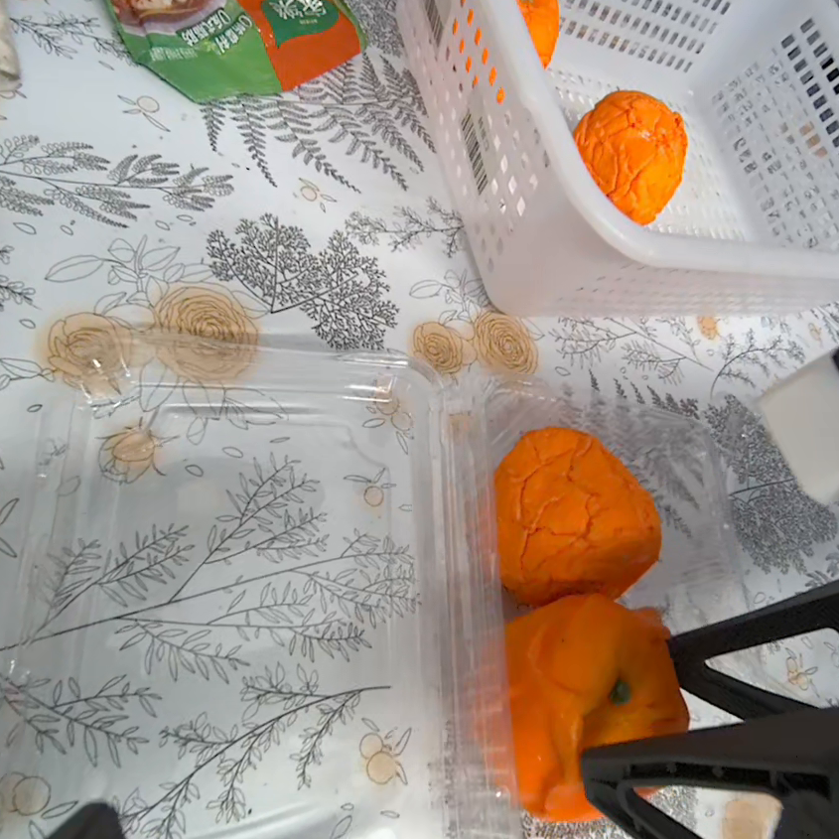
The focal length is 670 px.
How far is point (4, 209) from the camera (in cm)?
23.9
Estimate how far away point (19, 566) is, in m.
0.20
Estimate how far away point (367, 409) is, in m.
0.28
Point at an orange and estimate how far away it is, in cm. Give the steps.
Location: (633, 139)
Endpoints: (594, 106), (676, 189)
Size in pixels = √((676 − 594)² + (189 − 106)²) = 117 px
True size ≈ 6.1 cm
Depth = focal length × true size ÷ size in pixels = 670 × 6.1 ÷ 117 = 34.9 cm
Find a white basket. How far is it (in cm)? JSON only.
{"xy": [805, 213], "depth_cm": 47.6}
